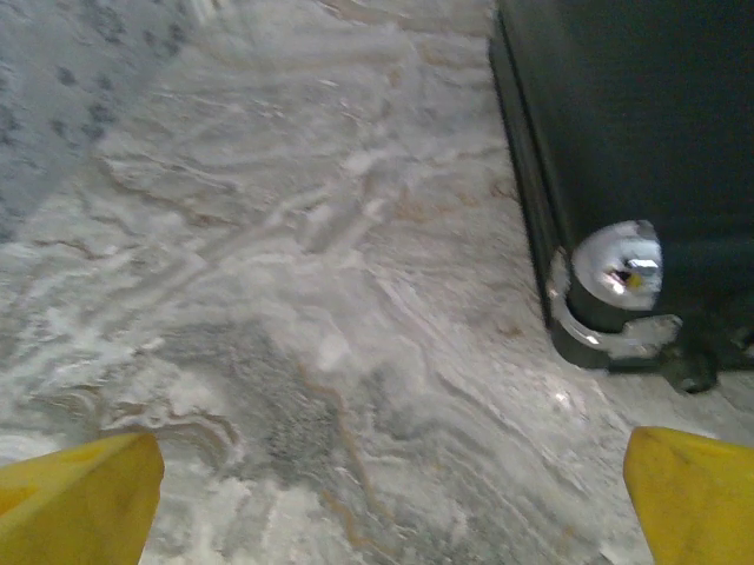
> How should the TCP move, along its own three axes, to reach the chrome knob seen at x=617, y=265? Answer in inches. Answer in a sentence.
Go 2.2 in to the right, 1.0 in up and 1.4 in forward.
